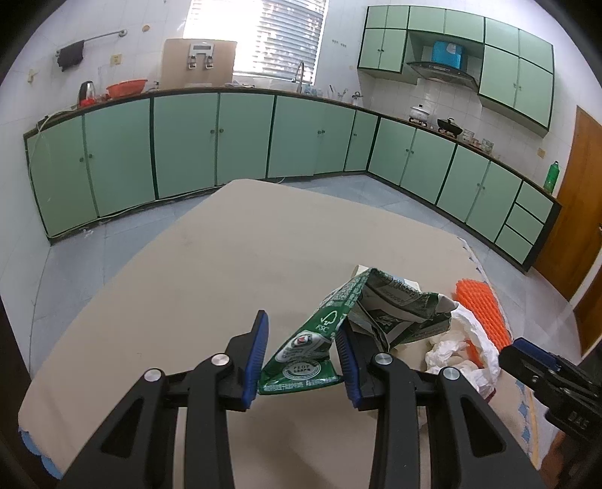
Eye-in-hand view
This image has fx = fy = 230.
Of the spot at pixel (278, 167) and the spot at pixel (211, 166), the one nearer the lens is the spot at pixel (211, 166).
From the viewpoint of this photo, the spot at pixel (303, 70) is 5 feet away.
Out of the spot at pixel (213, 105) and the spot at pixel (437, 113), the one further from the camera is the spot at pixel (437, 113).
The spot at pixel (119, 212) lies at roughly 4 feet from the camera.
